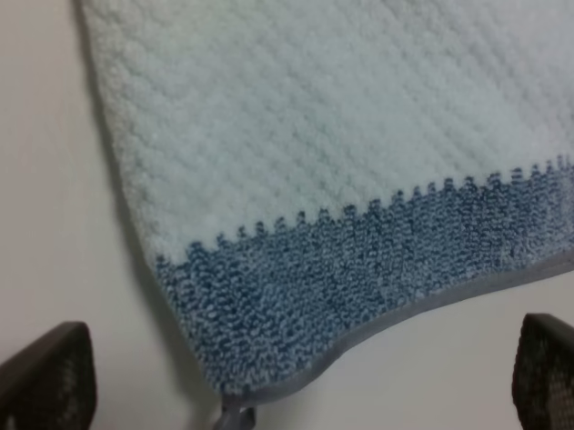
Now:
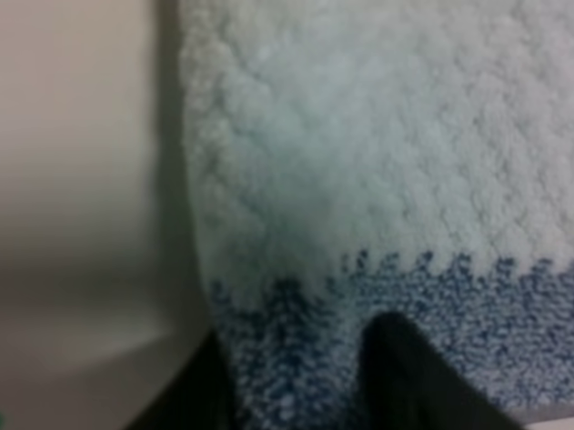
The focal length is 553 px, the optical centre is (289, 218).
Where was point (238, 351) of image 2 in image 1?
moved
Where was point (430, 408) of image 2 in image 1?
on the gripper
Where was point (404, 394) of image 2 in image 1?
on the gripper
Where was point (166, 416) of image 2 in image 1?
on the gripper
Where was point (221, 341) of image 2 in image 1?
on the gripper
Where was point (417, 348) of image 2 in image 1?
on the gripper
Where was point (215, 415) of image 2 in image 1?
on the gripper
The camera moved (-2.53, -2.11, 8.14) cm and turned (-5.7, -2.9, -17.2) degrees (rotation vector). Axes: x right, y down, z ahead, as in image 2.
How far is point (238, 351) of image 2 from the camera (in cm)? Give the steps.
Match in image 1: it moved, so can't triangulate
Depth by eye ≈ 8.5 cm
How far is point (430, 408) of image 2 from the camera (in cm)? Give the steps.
Match in image 1: it moves with the camera, so can't triangulate
Depth by eye ≈ 8.2 cm
